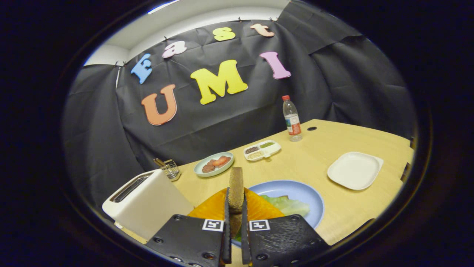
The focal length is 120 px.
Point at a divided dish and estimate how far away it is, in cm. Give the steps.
Position in the image: (262, 149)
Edge pixels: (244, 157), (279, 144)
Apparent span = sqrt((279 - 244)^2 + (157 - 144)^2) = 37 px
Actual span ≈ 17.0 cm
Depth = focal length * actual span / apparent span = 120 * 17.0 / 37 = 55.1 cm
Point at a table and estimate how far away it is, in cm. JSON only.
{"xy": [318, 156], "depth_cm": 34.4}
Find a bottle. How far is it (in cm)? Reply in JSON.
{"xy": [292, 119], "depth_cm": 49.0}
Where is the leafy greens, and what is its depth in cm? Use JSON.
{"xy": [291, 205], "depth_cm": 16.5}
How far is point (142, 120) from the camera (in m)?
0.709
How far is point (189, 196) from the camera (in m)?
0.332
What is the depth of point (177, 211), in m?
0.181
